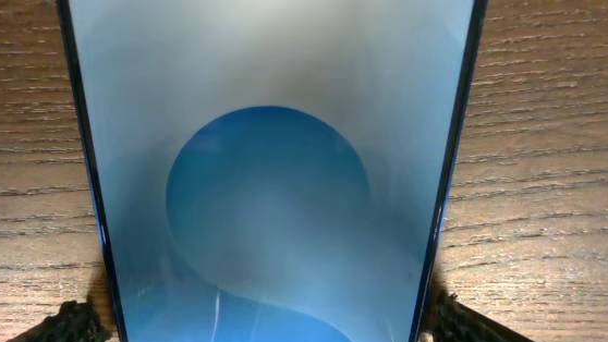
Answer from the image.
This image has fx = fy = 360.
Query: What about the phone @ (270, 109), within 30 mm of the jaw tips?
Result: no
